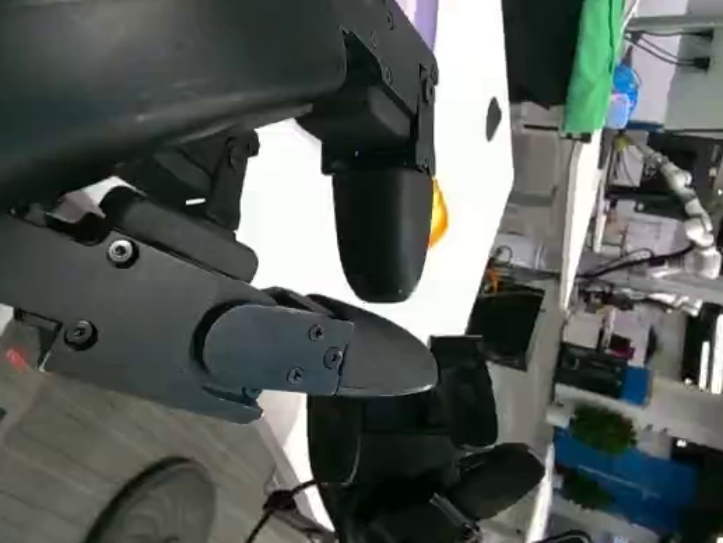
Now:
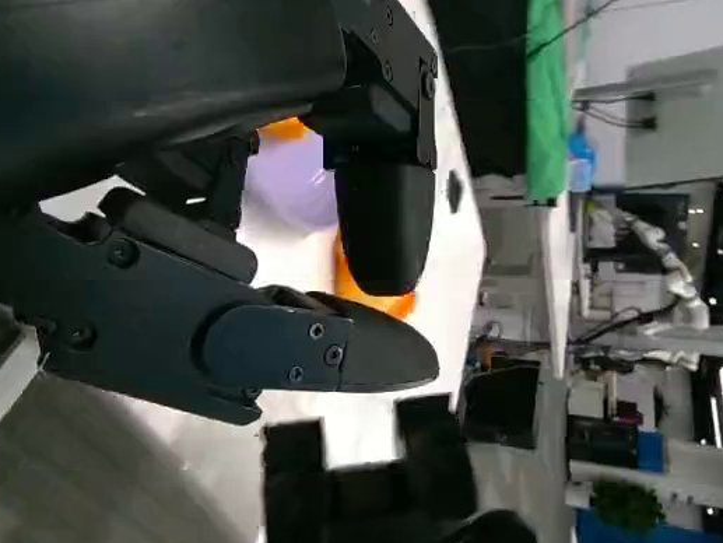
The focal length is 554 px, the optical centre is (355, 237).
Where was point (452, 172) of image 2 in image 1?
[493, 99]
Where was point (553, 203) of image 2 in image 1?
[586, 138]
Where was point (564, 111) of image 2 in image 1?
[616, 41]
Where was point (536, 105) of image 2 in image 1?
[588, 34]
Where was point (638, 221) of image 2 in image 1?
[668, 163]
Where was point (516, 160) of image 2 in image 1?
[558, 89]
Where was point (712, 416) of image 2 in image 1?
[701, 359]
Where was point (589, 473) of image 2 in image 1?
[573, 397]
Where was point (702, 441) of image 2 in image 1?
[687, 381]
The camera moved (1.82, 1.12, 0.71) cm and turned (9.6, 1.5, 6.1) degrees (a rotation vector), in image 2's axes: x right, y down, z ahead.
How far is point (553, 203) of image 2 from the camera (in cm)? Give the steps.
Same point in image 1: (586, 138)
Lens distortion: small
With the camera's turn undone = (586, 138) rotated by (-9.6, -1.5, -6.1) degrees = (558, 210)
Disparity in y = 210 - 203 = 7 px, too small to triangulate
Estimated depth ≈ 110.1 cm
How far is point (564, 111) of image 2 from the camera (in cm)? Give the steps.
Same point in image 1: (616, 41)
Lens distortion: small
With the camera's turn undone = (616, 41) rotated by (-9.6, -1.5, -6.1) degrees = (571, 118)
Disparity in x = 571 - 564 = 7 px, too small to triangulate
Estimated depth ≈ 103.5 cm
